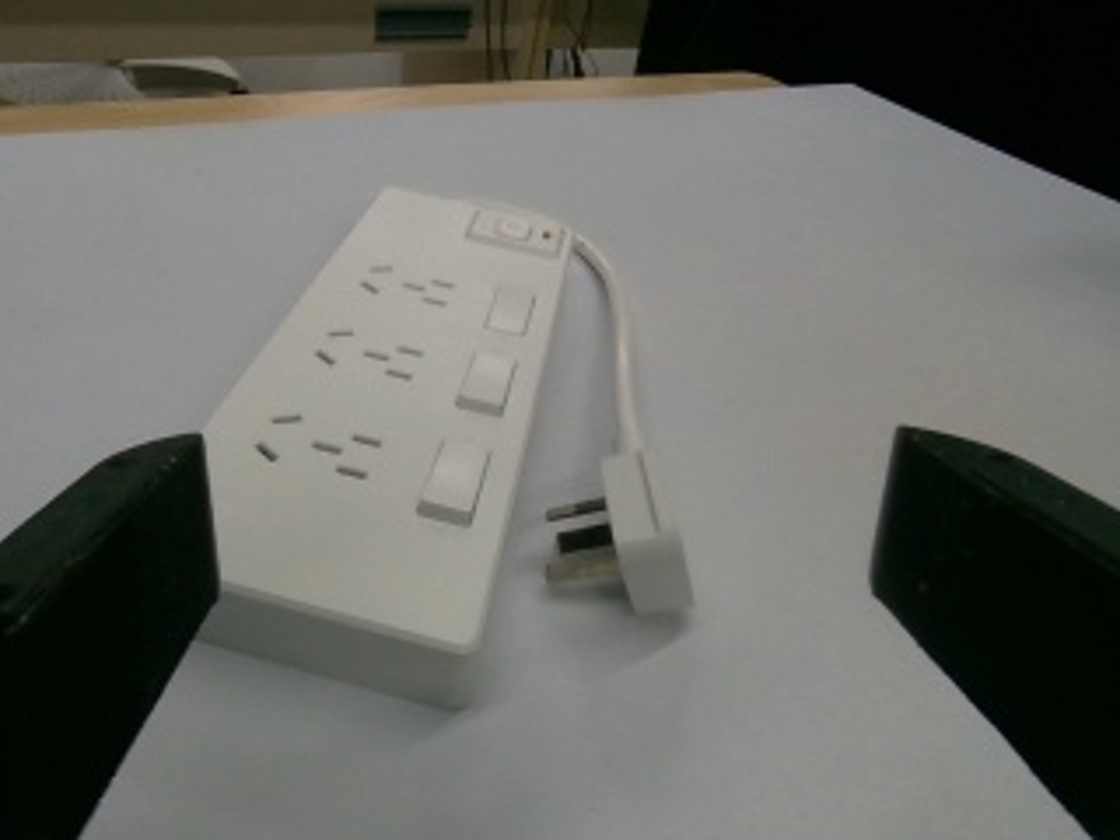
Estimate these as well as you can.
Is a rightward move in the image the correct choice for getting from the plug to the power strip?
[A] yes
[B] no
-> [B] no
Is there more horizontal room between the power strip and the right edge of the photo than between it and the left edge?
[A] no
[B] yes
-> [B] yes
